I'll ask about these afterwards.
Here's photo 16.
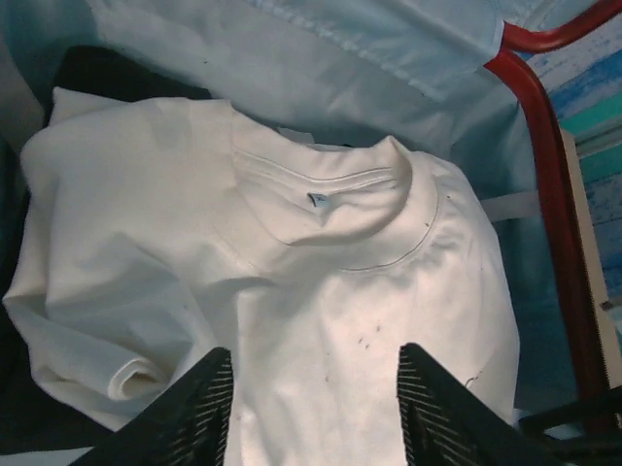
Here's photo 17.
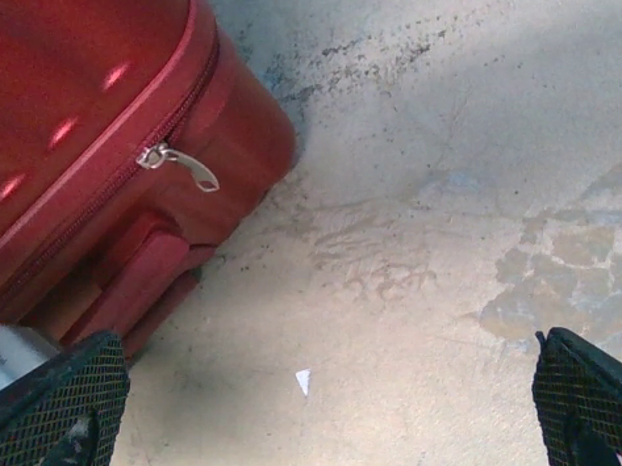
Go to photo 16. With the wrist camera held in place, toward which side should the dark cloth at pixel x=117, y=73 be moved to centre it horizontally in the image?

right

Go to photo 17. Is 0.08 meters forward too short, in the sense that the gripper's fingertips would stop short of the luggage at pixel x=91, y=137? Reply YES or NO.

YES

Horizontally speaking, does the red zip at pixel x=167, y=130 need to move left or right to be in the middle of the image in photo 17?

right

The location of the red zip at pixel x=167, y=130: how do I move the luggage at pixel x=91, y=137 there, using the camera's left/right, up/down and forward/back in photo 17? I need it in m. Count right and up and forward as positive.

(0.025, 0.004, 0.019)

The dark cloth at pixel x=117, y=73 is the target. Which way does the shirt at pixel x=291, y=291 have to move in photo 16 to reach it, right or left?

left

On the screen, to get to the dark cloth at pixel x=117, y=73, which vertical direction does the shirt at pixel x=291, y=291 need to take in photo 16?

up

